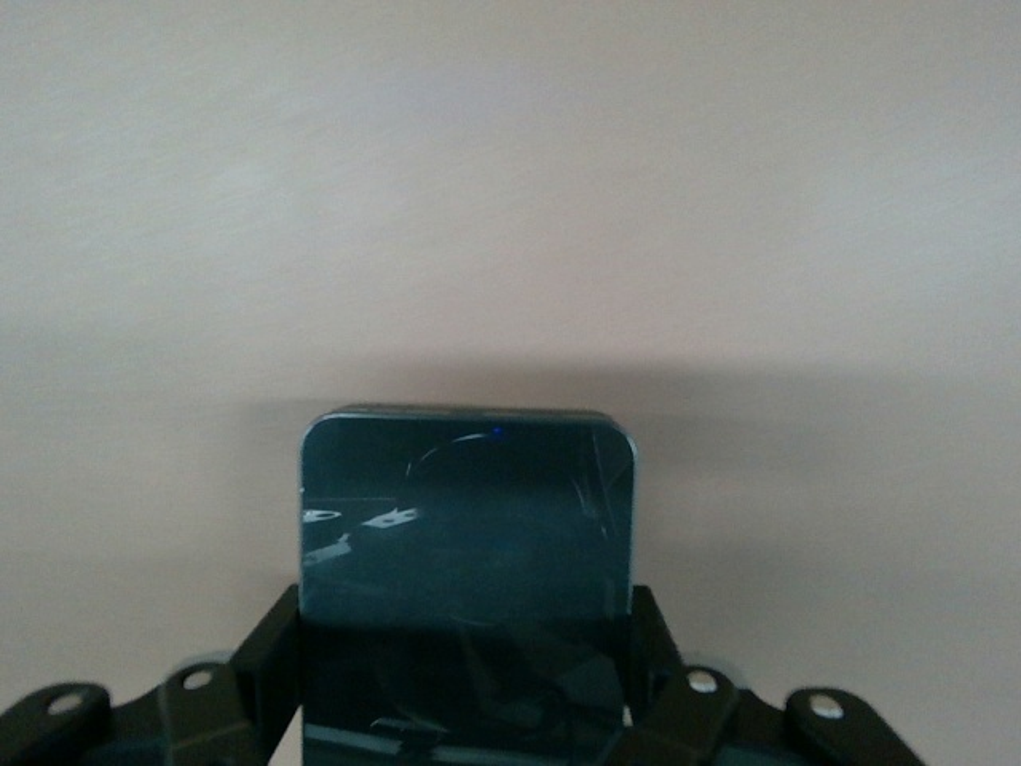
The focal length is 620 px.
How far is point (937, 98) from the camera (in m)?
0.172
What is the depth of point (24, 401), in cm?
16.8
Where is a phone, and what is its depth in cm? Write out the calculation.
Position in the image: (466, 533)
Edge pixels: (300, 585), (630, 585)
Size in the image = 630 - 300 = 330 px
Real size ~ 7.3 cm
Depth = focal length * real size / size in the image = 620 * 7.3 / 330 = 13.7 cm
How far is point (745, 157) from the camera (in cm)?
17.2
